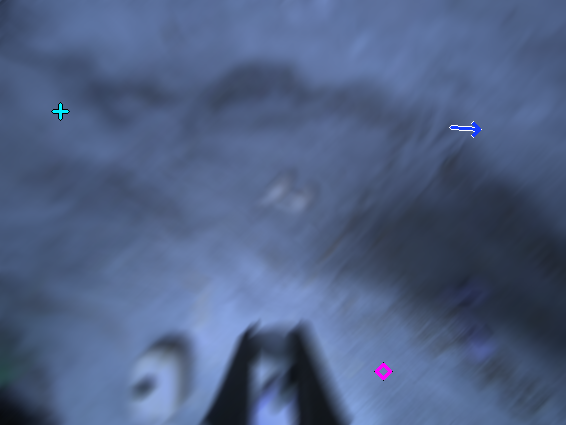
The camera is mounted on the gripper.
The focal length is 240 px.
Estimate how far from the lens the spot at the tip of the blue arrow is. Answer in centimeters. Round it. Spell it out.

twenty-two centimetres

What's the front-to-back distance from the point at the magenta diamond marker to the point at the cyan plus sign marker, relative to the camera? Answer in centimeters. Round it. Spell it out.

eight centimetres

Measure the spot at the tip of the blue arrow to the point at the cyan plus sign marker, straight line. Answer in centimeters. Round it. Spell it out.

forty-seven centimetres

